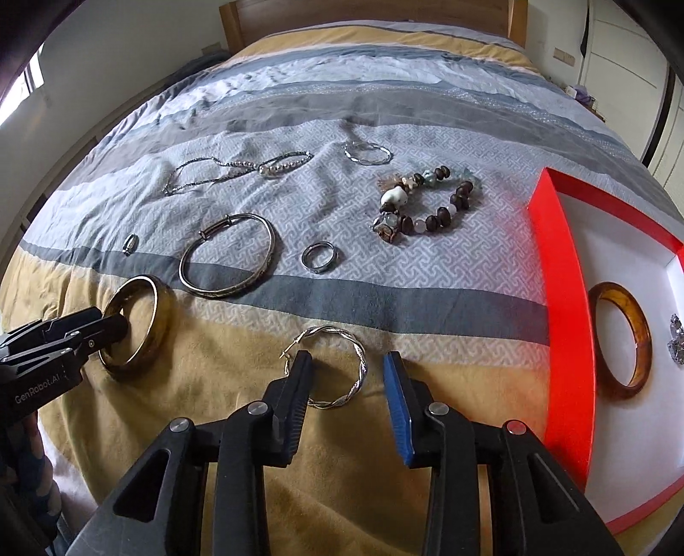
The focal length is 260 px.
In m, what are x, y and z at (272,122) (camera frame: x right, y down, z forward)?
(-0.087, -0.196, 0.252)

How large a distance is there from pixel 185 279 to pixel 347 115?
234 mm

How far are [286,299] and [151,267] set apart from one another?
4.63 inches

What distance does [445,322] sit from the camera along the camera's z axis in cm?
11.9

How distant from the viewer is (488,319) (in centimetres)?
11.6

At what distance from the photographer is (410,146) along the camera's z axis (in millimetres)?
200

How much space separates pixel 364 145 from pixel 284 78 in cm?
43.3

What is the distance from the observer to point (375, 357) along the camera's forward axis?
4.54 inches

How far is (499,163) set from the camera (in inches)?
6.98

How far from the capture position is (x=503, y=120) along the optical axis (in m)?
0.234

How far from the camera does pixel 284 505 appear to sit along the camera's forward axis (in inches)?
3.20

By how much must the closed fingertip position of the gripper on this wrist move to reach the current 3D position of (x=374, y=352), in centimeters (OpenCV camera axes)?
(1.1, -0.9, -1.3)

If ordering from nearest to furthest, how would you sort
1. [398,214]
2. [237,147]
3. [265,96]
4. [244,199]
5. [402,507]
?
[402,507]
[398,214]
[244,199]
[237,147]
[265,96]

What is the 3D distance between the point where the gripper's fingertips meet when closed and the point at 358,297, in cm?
3.4

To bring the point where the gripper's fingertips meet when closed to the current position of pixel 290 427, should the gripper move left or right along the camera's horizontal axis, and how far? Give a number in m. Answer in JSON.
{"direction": "left", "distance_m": 0.019}

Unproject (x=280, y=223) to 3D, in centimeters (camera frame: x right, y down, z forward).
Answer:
(-4.5, -4.5, 16.6)

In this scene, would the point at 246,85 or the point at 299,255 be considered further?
the point at 246,85

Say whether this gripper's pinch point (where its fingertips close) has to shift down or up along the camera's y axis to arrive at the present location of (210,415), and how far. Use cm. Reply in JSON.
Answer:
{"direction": "down", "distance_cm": 2.3}

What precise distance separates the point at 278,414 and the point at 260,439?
11 mm

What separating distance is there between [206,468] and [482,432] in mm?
89

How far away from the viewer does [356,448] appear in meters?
0.095

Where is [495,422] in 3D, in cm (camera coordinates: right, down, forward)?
(6.4, 5.7, 9.2)

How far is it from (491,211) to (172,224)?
0.242 meters

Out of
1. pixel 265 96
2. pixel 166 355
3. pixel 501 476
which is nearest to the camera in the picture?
pixel 501 476

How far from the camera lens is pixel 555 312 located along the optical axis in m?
0.104
